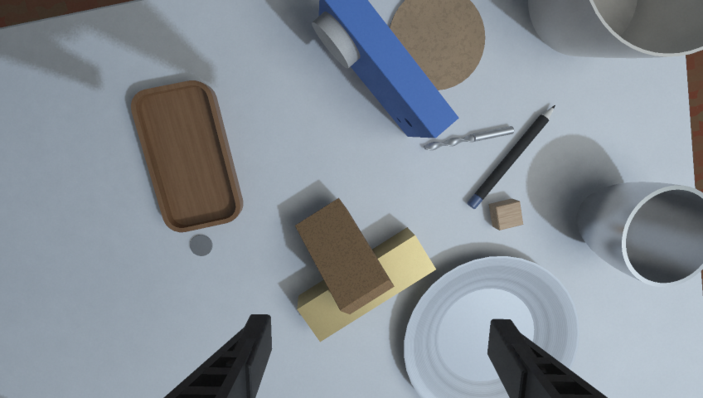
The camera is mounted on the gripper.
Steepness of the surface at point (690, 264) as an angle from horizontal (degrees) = 90
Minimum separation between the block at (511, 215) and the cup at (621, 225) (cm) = 5.5
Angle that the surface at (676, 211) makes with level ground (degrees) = 83
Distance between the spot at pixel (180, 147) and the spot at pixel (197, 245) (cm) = 9.2
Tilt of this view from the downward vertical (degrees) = 11
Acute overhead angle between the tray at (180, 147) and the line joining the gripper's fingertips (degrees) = 78
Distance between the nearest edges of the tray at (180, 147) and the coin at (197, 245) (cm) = 0.8
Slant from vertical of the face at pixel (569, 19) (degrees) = 9
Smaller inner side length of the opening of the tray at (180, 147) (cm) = 6.0
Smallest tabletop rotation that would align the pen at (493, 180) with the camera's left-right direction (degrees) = 51
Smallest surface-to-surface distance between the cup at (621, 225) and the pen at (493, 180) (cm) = 7.8
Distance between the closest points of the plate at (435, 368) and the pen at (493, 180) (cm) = 4.7
